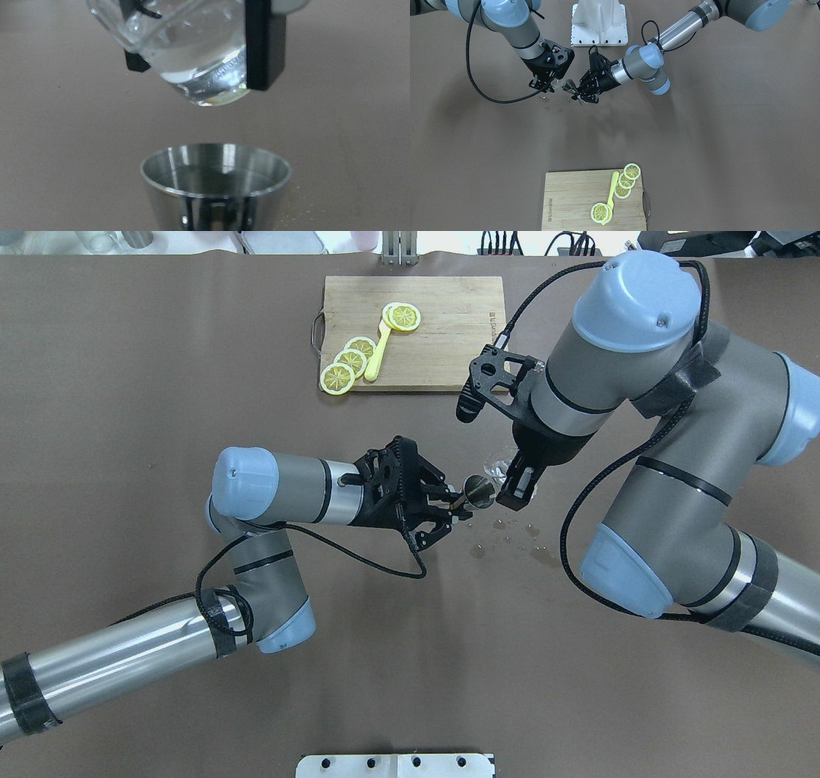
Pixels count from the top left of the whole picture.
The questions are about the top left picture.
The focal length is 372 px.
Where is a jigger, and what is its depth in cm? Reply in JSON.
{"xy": [215, 200], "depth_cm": 10.9}
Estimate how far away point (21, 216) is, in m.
0.32
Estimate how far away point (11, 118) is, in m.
0.44
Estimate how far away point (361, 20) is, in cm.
61.0
